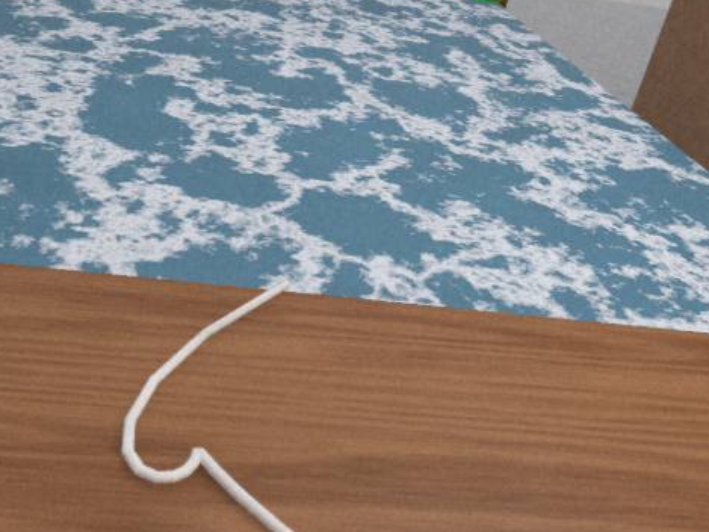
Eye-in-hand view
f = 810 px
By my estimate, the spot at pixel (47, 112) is 453 millimeters from the camera.
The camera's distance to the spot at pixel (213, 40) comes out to 627 millimeters.
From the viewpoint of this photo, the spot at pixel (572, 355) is 335 millimeters away.
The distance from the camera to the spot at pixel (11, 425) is 244 millimeters.
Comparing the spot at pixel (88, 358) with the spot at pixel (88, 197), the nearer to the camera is the spot at pixel (88, 358).
